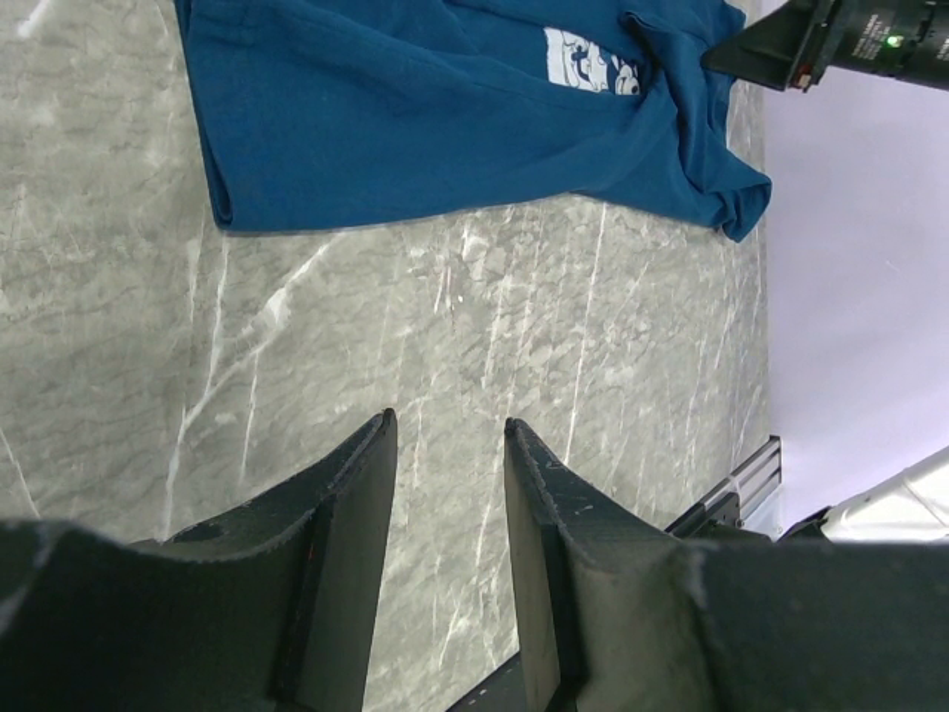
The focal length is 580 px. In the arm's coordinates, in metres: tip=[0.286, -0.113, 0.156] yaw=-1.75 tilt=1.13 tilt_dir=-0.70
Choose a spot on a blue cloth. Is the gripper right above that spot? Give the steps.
Blue cloth: at (347, 111)
Where the gripper would land: (214, 401)
Offset right in the image: about 0.056 m
Offset up in the image: about 0.141 m
Image right, in the arm's axes = (cos(yaw), sin(yaw)) = (cos(-1.75), sin(-1.75)) = (-0.178, -0.984)
Image up, in the arm's axes = (-sin(yaw), cos(yaw)) = (0.984, -0.178)
Move = offset right * image right + offset up * image up = 0.056 * (-0.178, -0.984) + 0.141 * (0.984, -0.178) = (0.129, -0.080) m
New position = tip + move = (0.286, -0.113) + (0.129, -0.080) = (0.415, -0.193) m
Distance to move = sqrt(0.129^2 + (-0.080)^2) = 0.152 m
Lined up (within 0.02 m)? 0.152 >= 0.02, so no
